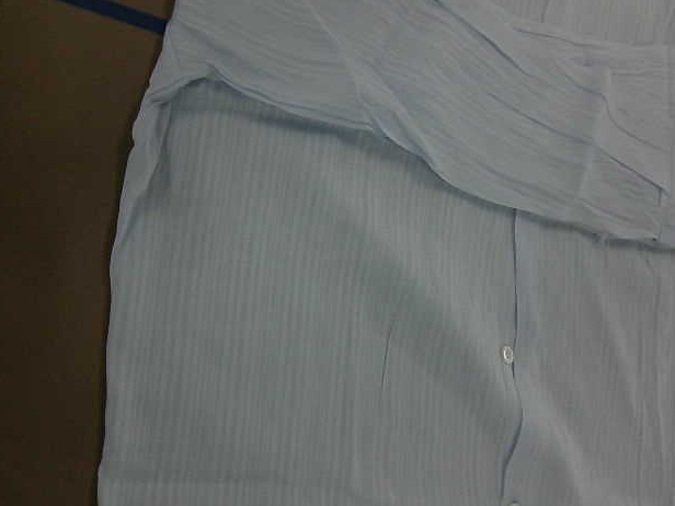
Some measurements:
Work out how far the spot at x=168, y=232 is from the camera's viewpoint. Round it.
Approximately 29cm.
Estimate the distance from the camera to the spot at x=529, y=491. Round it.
Approximately 35cm.
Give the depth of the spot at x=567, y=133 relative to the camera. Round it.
Approximately 38cm.
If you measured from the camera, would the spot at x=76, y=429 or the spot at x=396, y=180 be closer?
The spot at x=76, y=429.
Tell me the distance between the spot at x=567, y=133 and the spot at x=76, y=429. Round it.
Approximately 37cm.
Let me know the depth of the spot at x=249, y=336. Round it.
Approximately 30cm.
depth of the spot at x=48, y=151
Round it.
Approximately 28cm.
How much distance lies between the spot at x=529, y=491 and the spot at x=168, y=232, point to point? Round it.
Approximately 29cm.
